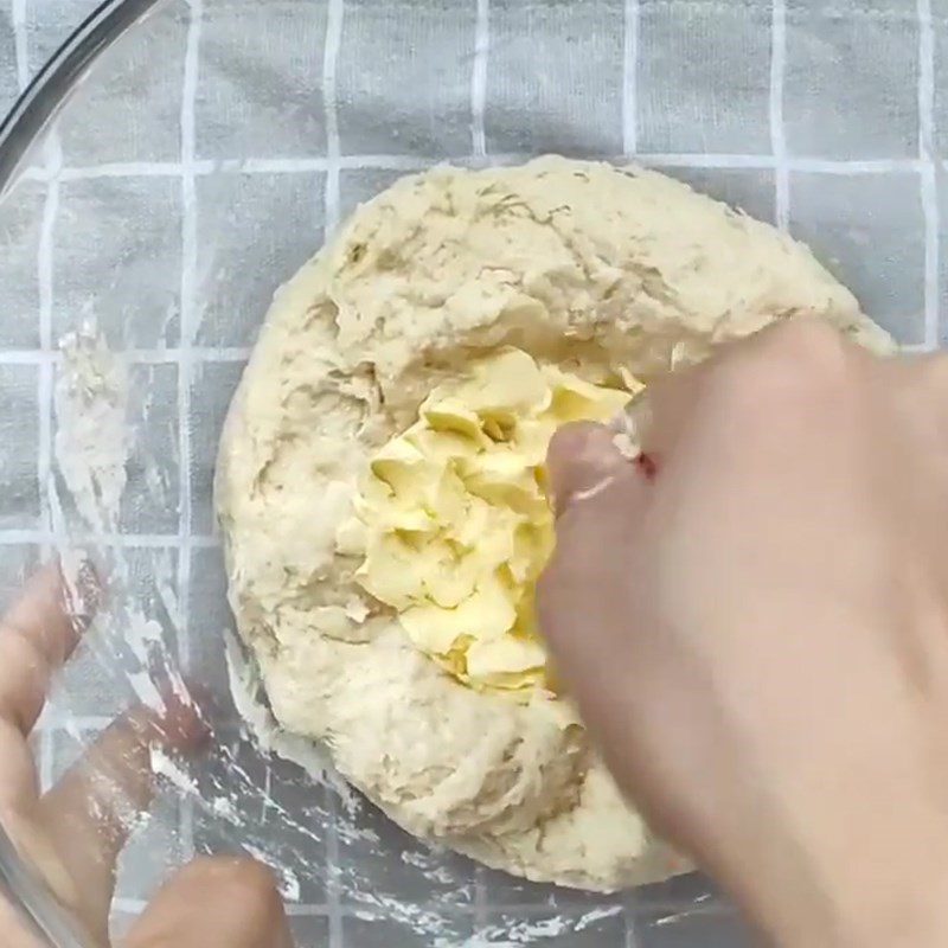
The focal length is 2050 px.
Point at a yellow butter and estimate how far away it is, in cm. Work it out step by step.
Location: (474, 514)
Endpoints: (441, 664), (512, 348)
Size in the image = √((512 − 441)² + (664 − 348)²) = 324 px
Actual size ≈ 8.8 cm
Depth = focal length × actual size ÷ size in the image = 2050 × 8.8 ÷ 324 = 55.7 cm
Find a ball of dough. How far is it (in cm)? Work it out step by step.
Location: (371, 383)
Endpoints: (377, 798), (555, 158)
Size in the image = √((555 − 377)² + (798 − 158)²) = 664 px
Actual size ≈ 18.0 cm
Depth = focal length × actual size ÷ size in the image = 2050 × 18.0 ÷ 664 = 55.6 cm
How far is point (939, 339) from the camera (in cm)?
57.8
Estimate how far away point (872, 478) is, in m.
0.421
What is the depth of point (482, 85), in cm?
57.1
